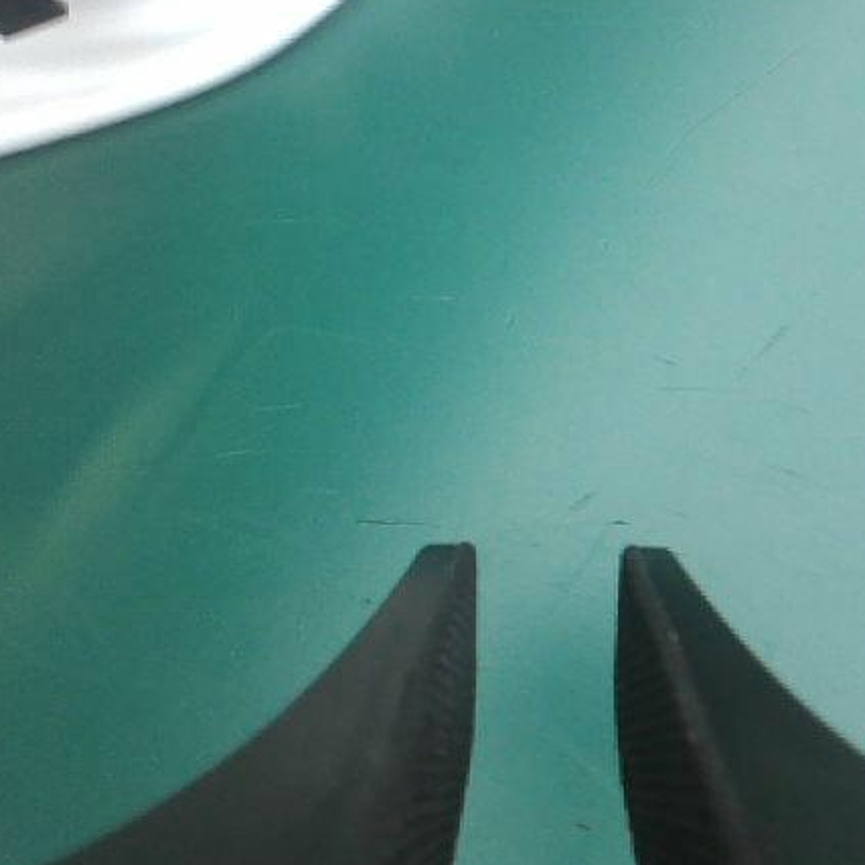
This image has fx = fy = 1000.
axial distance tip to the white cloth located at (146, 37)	28.7 cm
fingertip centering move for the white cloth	14.6 cm left, then 5.1 cm up
